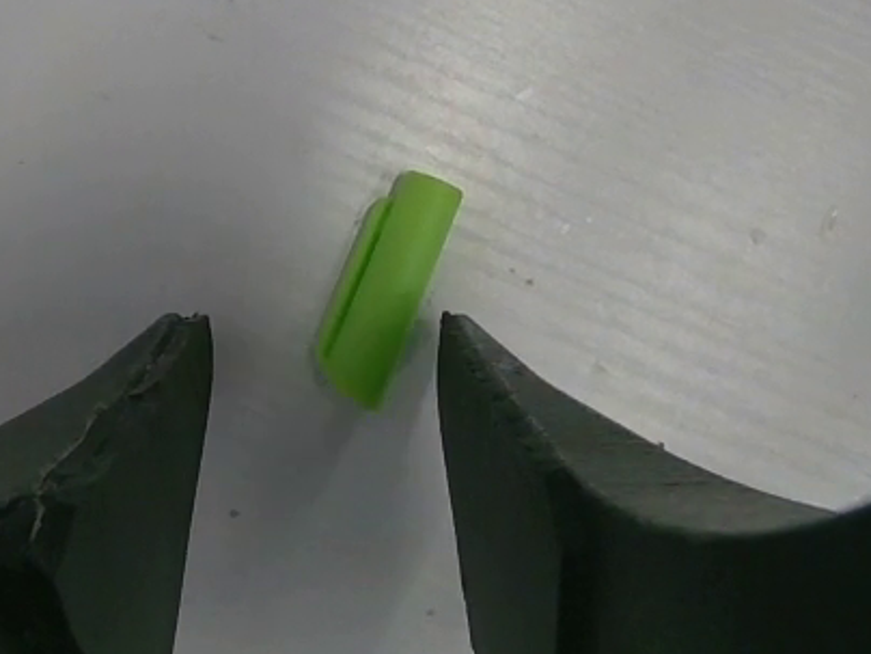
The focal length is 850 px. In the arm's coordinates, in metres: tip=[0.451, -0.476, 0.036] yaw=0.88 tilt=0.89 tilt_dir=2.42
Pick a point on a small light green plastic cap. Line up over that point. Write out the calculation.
Small light green plastic cap: at (393, 257)
Going straight down, the gripper lands at: (320, 335)
Offset right in the picture ≈ 0.012 m
Offset up in the picture ≈ 0.014 m
Picture right, in the arm's axes = (cos(yaw), sin(yaw)) = (cos(0.88), sin(0.88)) = (0.637, 0.771)
Picture up, in the arm's axes = (-sin(yaw), cos(yaw)) = (-0.771, 0.637)
Move = offset right × picture right + offset up × picture up = 0.012 × (0.637, 0.771) + 0.014 × (-0.771, 0.637) = (-0.003, 0.018) m
Target = tip + move = (0.451, -0.476) + (-0.003, 0.018) = (0.448, -0.458) m
Length of the move = √((-0.003)² + 0.018²) = 0.018 m
Lined up before the move (within 0.02 m)? 0.018 < 0.02, so yes
